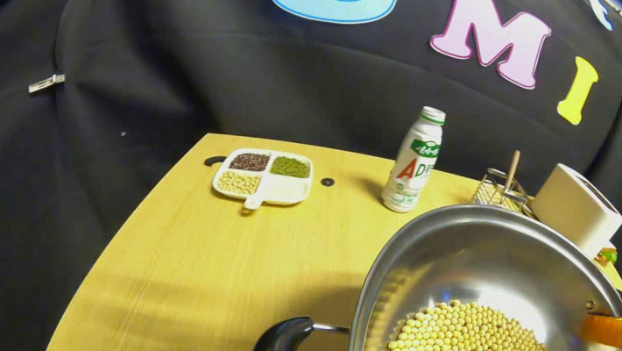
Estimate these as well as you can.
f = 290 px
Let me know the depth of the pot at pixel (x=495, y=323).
Around 171 mm.
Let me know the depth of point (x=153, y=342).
Around 194 mm.
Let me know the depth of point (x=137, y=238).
Around 321 mm.
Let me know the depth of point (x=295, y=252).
Around 349 mm.
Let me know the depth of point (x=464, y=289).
Around 196 mm.
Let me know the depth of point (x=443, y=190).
Around 577 mm.
